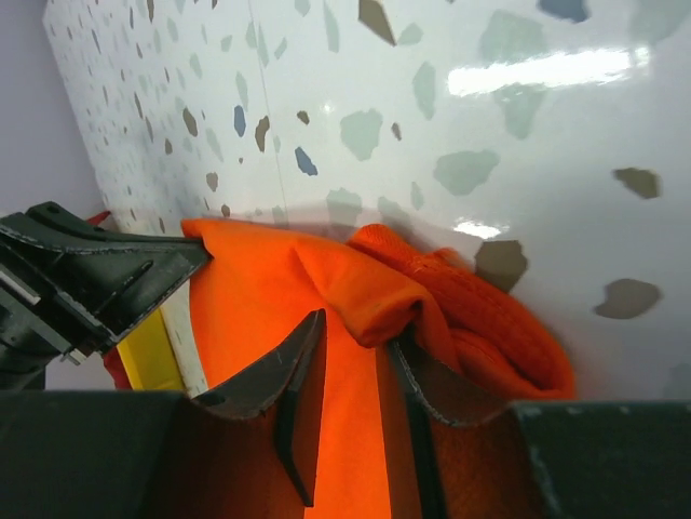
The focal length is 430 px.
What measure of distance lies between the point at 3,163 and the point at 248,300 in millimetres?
594

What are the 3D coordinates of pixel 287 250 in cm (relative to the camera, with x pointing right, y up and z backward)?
(-2.7, 0.6, -17.2)

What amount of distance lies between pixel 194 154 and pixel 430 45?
0.203 m

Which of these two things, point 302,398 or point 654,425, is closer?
point 654,425

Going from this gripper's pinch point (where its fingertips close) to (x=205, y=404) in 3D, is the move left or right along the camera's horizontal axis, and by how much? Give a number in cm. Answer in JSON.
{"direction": "left", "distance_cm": 2.3}

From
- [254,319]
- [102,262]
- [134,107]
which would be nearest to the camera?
[254,319]

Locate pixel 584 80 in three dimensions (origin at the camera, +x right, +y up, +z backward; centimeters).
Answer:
(4.6, 3.7, -8.3)

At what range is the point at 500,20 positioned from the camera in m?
0.092

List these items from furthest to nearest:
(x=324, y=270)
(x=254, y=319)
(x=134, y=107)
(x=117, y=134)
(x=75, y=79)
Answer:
1. (x=75, y=79)
2. (x=117, y=134)
3. (x=134, y=107)
4. (x=254, y=319)
5. (x=324, y=270)

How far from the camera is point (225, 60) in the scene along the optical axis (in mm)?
196

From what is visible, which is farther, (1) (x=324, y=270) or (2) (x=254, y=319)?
(2) (x=254, y=319)

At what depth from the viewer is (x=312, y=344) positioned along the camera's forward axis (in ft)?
0.355

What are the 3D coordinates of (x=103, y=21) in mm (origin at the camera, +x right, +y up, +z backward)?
(-201, 196, -337)

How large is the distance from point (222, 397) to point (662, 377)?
91mm

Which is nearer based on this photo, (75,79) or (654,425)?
(654,425)

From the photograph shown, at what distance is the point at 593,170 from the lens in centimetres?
8.7

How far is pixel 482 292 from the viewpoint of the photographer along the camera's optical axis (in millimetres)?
118

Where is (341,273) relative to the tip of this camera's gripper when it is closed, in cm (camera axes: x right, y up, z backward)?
(-0.3, 1.6, 1.1)

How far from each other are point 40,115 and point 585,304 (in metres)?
0.757

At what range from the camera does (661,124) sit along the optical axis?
76mm

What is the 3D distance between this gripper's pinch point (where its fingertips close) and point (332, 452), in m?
0.080

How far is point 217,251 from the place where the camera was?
24.8cm

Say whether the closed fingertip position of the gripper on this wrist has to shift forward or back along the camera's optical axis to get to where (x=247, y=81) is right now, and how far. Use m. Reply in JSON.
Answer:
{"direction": "forward", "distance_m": 0.037}

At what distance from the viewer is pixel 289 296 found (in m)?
0.195

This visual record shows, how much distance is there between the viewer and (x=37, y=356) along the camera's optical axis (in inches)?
11.16

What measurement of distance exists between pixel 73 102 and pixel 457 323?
0.665 meters

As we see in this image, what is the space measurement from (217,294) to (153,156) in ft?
0.500
